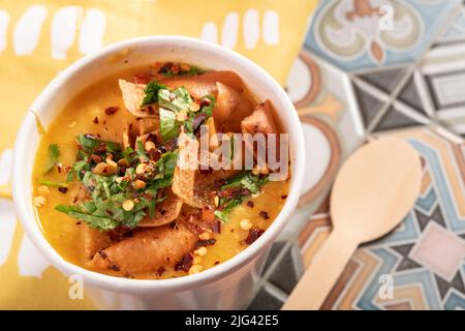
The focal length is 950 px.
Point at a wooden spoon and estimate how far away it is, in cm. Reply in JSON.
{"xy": [361, 212], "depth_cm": 43.8}
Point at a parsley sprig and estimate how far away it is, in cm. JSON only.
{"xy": [118, 184], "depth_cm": 34.1}
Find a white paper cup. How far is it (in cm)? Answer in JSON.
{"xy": [188, 287], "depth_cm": 33.3}
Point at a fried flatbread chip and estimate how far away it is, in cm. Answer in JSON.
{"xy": [146, 250], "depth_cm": 33.6}
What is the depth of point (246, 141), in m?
0.349
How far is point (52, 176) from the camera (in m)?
0.352
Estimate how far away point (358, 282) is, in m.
0.438
